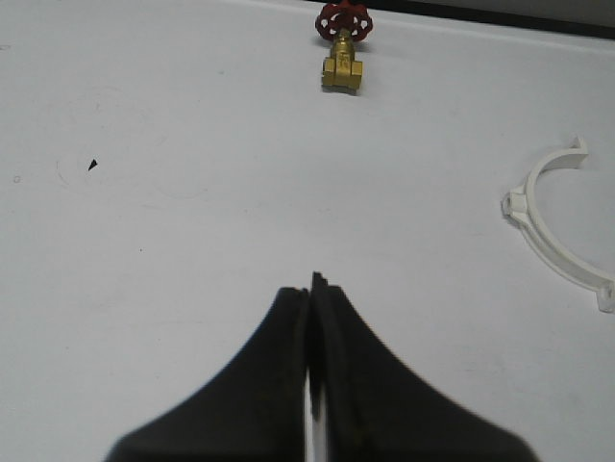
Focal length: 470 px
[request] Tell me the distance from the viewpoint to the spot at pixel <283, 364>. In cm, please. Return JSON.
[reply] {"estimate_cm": 8.3}
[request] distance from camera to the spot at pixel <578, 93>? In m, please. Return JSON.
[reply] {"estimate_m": 0.464}
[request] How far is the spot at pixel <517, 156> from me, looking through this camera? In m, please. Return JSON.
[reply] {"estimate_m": 0.413}
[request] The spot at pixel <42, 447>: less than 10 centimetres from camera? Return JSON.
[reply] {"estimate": false}
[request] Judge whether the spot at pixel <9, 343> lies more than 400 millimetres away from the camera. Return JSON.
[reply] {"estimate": false}
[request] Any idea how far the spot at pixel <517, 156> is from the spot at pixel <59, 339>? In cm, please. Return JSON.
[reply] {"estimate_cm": 37.8}
